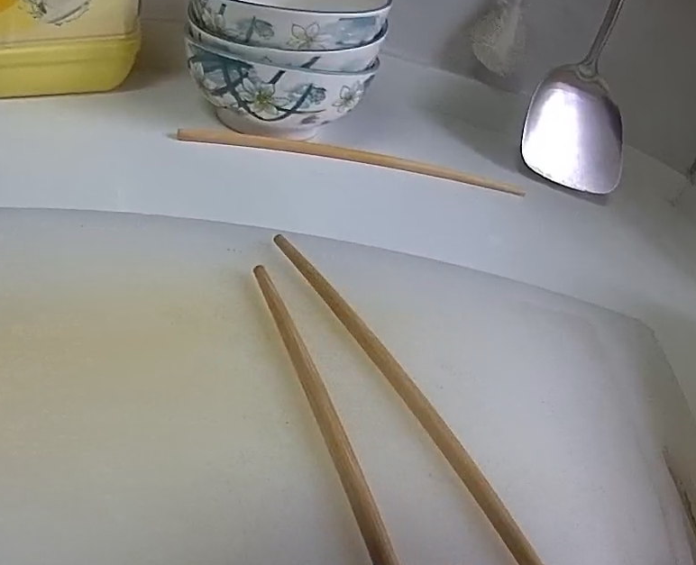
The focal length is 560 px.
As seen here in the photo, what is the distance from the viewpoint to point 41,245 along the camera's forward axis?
198mm

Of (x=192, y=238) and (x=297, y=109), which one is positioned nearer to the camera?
(x=192, y=238)

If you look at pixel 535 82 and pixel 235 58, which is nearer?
pixel 235 58

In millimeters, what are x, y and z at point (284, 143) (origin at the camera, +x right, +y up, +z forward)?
(-35, 86, 331)

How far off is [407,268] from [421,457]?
0.323 feet

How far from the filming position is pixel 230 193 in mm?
280

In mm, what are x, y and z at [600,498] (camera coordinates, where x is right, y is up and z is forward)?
(103, -76, 189)

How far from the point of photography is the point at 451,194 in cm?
35.2

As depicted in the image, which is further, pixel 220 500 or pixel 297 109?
pixel 297 109

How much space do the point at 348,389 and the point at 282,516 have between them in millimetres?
53

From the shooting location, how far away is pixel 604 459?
0.675 ft

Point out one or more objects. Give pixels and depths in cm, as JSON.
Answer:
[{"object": "bowls", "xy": [282, 58], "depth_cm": 28.3}, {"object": "cutting board", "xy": [122, 492], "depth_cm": 13.4}]

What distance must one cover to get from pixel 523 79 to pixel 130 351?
0.415 m

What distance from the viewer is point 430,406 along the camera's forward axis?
0.623 feet

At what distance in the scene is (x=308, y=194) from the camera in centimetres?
30.1

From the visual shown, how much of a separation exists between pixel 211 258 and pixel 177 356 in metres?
0.053

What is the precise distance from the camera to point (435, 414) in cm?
18.7

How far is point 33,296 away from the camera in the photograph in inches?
6.99
